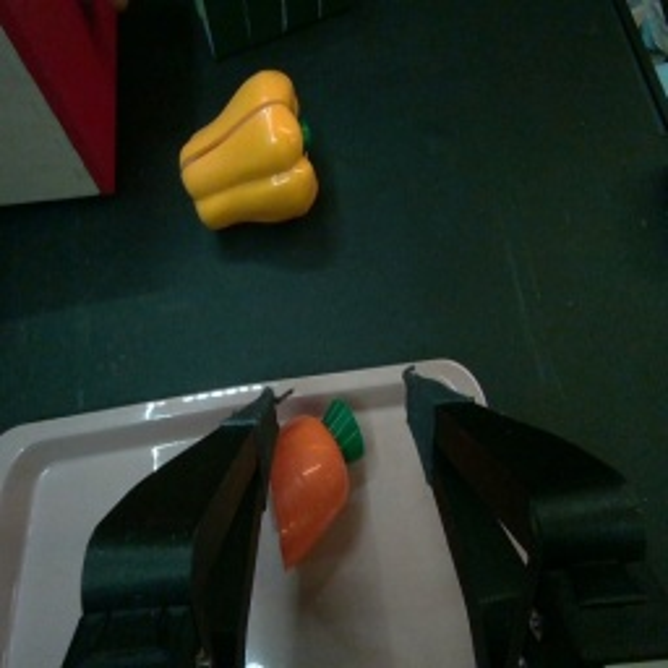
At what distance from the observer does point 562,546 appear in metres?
0.071

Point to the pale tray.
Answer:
(147,457)

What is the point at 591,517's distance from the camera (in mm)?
72

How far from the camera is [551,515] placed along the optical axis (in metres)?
0.072

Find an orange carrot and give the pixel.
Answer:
[311, 489]

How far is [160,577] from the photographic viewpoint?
69 millimetres

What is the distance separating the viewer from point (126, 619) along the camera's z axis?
0.225ft

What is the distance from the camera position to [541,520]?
72 mm

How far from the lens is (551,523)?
0.236 ft
